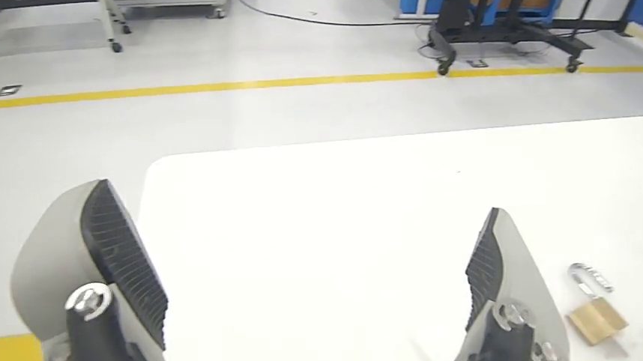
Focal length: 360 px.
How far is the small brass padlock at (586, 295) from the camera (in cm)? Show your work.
Actual size: about 7.9 cm
Opposite edges: (571, 265), (607, 337)
Size in pixels = sqrt((607 - 571)^2 + (337 - 265)^2) = 80 px
Depth = focal length * actual size / size in pixels = 360 * 7.9 / 80 = 35.5 cm
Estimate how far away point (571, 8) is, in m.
2.82
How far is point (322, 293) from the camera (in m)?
0.35
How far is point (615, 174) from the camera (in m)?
0.50
